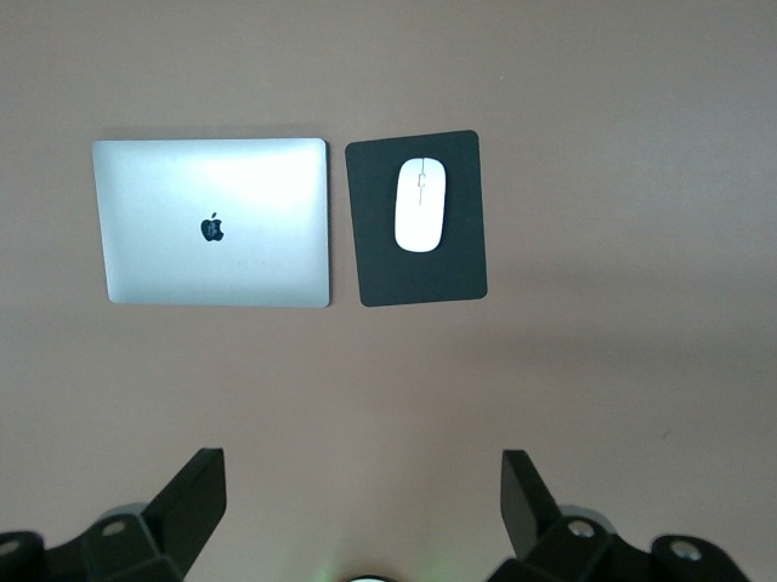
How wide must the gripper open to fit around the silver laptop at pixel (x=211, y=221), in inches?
The width of the silver laptop at pixel (x=211, y=221) is 8.3in.
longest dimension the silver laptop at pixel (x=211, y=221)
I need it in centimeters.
From one end to the other, the silver laptop at pixel (x=211, y=221) is roughly 30.4cm.
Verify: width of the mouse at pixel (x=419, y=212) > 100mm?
no
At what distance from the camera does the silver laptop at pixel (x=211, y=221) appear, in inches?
The depth of the silver laptop at pixel (x=211, y=221) is 23.7in.
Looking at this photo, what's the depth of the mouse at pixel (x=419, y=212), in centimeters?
The z-distance from the camera to the mouse at pixel (x=419, y=212) is 57.9cm.
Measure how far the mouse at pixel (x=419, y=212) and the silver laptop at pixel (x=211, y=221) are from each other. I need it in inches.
A string stretched from the mouse at pixel (x=419, y=212) to the silver laptop at pixel (x=211, y=221) would measure 10.5in.
